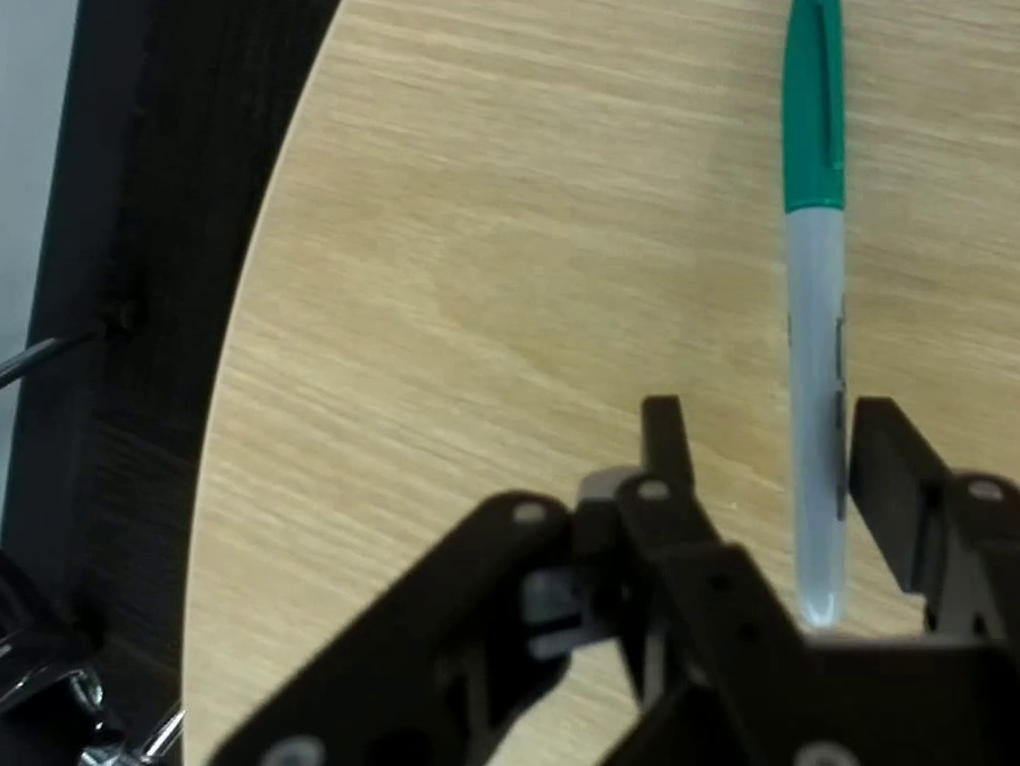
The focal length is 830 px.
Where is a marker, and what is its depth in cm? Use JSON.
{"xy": [817, 288], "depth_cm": 17.1}
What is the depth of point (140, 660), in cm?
127.4
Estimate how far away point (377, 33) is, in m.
0.22
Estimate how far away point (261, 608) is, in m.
0.25
